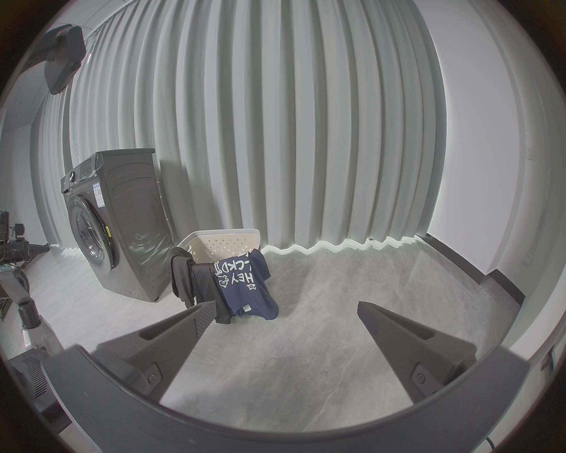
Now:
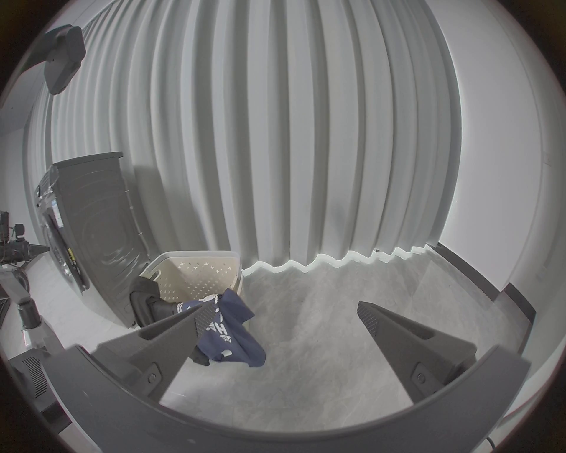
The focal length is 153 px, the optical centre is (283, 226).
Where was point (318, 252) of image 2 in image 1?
[319, 238]
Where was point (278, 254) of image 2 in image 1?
[284, 238]
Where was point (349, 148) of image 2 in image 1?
[344, 151]
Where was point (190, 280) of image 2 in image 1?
[214, 255]
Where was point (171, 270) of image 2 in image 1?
[199, 246]
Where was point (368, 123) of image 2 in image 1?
[360, 130]
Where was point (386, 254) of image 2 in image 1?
[379, 242]
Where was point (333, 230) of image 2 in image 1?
[331, 219]
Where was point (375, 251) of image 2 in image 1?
[369, 240]
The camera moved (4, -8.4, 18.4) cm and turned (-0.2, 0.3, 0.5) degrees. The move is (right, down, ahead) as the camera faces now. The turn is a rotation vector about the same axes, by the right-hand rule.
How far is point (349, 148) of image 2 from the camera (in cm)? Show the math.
Same point in image 1: (344, 151)
Lens distortion: too large to triangulate
Estimated depth ≈ 71.5 cm
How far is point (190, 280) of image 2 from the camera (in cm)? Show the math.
Same point in image 1: (214, 255)
Lens distortion: too large to triangulate
Estimated depth ≈ 61.6 cm
